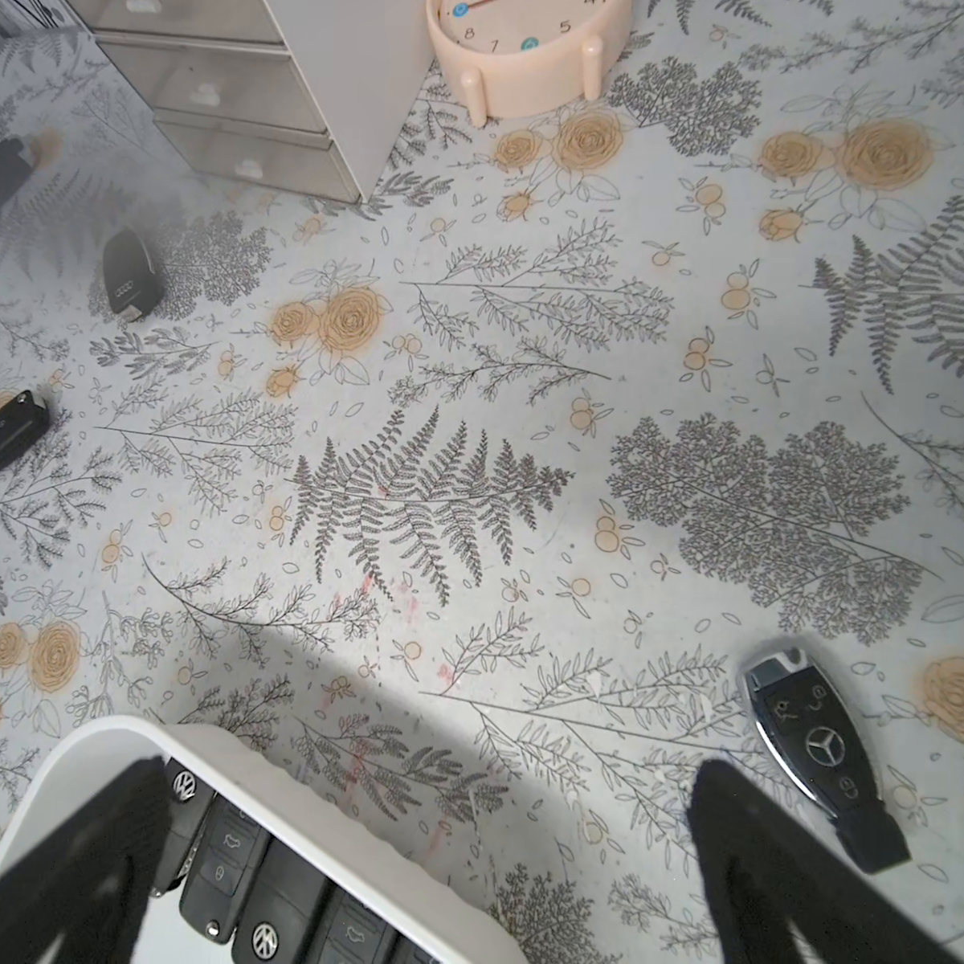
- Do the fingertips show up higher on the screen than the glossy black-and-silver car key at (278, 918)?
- Yes.
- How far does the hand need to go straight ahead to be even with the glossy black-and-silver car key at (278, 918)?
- 7.1 cm more.
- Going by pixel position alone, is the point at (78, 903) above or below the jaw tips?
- The point at (78, 903) appears below the jaw tips in the picture.
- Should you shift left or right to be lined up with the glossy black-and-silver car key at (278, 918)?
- For the glossy black-and-silver car key at (278, 918), it's left.
